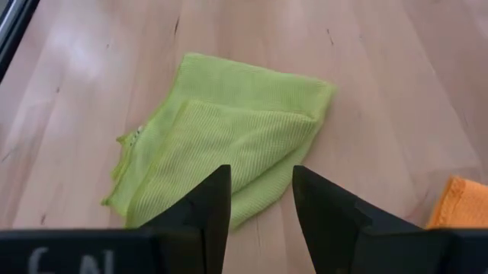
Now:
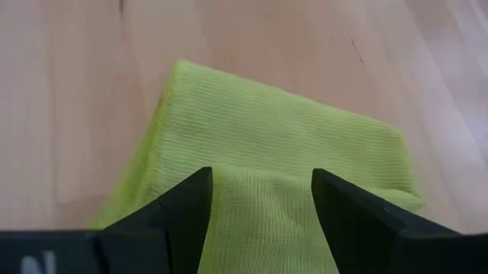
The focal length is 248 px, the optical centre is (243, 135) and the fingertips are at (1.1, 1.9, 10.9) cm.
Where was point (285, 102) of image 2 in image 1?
[247, 72]
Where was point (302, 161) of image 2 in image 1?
[245, 100]
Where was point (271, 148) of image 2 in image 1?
[230, 93]
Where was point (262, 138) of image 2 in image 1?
[226, 88]
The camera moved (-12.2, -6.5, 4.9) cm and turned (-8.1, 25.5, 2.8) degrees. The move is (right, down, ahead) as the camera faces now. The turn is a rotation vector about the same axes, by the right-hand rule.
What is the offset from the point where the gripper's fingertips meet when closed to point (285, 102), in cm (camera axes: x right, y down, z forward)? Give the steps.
In image 1: (247, 72)
Lens distortion: small
Without the rotation = (247, 72) rotated by (8.1, -25.5, -2.8) degrees = (122, 26)
Parallax in x = 122 - 285 = -163 px
Pixels from centre = 122 - 243 = -121 px
Depth = (focal length · move right - pixels from centre · move ahead) / parallax = (248 · (-12.2) - (-121) · 4.9) / (-163) = (-3025.6 - (-592.9)) / (-163) = -2432.7 / (-163) = 14.9 cm
Right of the camera = (x - centre x) · depth / focal length = (285 - 243) · 14.9 / 248 = 2.5 cm
Down from the camera = (y - centre y) · depth / focal length = (102 - 135) · 14.9 / 248 = -2.0 cm
From the fingertips = (right, down, depth) - fingertips = (2.5, -2.0, 14.9) - (1.1, 1.9, 10.9) = (1.4, -3.9, 4.0) cm
If I closed now, would that point be between the fingertips? no
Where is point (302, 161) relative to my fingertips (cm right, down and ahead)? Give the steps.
In image 1: (245, 100)
Lens distortion: small
Without the rotation = (245, 100) rotated by (8.1, -25.5, -2.8) degrees = (122, 60)
Parallax in x = 122 - 302 = -180 px
Pixels from centre = 122 - 243 = -121 px
Depth = (focal length · move right - pixels from centre · move ahead) / parallax = (248 · (-12.2) - (-121) · 4.9) / (-180) = (-3025.6 - (-592.9)) / (-180) = -2432.7 / (-180) = 13.5 cm
Right of the camera = (x - centre x) · depth / focal length = (302 - 243) · 13.5 / 248 = 3.2 cm
Down from the camera = (y - centre y) · depth / focal length = (161 - 135) · 13.5 / 248 = 1.4 cm
From the fingertips = (right, down, depth) - fingertips = (3.2, 1.4, 13.5) - (1.1, 1.9, 10.9) = (2.1, -0.5, 2.6) cm
If I closed now, would that point be between the fingertips? no
